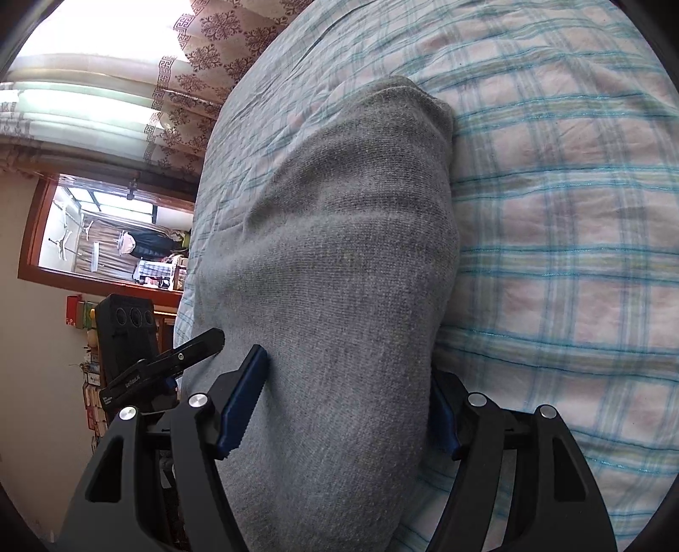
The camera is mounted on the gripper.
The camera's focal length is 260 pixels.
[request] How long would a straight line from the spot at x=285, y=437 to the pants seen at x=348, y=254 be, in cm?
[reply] 7.4 centimetres.
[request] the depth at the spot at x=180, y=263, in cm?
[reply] 355.3 centimetres.
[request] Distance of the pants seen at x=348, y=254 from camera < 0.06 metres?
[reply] No.
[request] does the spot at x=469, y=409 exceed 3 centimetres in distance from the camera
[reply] Yes.
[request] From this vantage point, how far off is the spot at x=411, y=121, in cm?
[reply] 8.4 centimetres.
